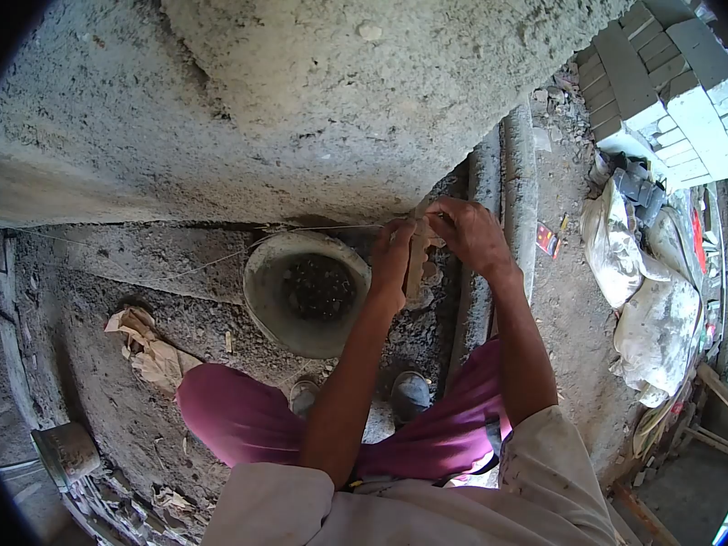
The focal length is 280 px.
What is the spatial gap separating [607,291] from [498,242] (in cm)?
81.1

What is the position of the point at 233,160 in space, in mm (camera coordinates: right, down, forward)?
(-141, -120, 259)

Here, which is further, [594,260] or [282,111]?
[594,260]

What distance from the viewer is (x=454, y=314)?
0.695 m

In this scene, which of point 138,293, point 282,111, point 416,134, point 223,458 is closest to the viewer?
point 282,111

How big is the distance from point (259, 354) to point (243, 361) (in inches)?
2.18

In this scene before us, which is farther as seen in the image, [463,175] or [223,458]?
[463,175]

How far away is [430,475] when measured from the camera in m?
0.380

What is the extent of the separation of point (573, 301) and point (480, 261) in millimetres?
745

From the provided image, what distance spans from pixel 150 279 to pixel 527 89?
2.993 ft

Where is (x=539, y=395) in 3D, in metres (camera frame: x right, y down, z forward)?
(0.227, 0.159, 0.285)

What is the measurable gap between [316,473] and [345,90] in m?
0.358

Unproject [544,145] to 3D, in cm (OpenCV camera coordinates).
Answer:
(64.4, -46.9, 77.8)

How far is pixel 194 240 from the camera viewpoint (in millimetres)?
648

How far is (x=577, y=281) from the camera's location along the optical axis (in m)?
0.773

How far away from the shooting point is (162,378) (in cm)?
68.5

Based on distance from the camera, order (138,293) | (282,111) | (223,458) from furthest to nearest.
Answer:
(138,293), (223,458), (282,111)

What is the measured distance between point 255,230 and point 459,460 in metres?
0.674

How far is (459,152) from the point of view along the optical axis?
0.214m

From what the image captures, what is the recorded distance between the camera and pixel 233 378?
315mm

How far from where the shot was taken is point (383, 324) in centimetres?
36.7

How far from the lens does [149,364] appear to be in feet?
2.224
